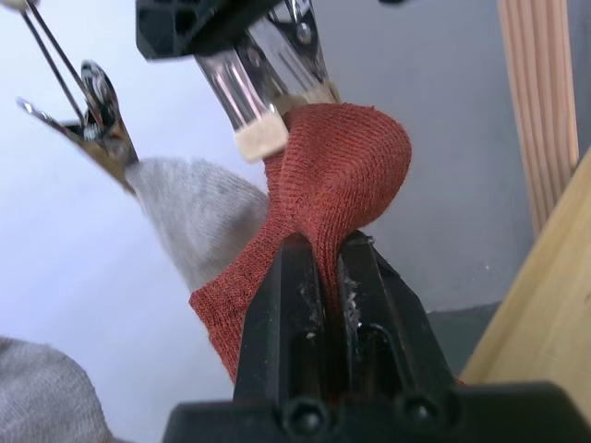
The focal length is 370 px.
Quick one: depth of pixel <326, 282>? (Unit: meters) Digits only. 0.079
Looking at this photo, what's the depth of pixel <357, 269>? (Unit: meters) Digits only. 0.075
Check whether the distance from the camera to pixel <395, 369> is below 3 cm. No.
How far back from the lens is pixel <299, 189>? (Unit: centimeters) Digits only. 10.2
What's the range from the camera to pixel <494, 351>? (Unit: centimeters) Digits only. 22.7
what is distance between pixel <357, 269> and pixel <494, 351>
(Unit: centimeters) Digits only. 20.2
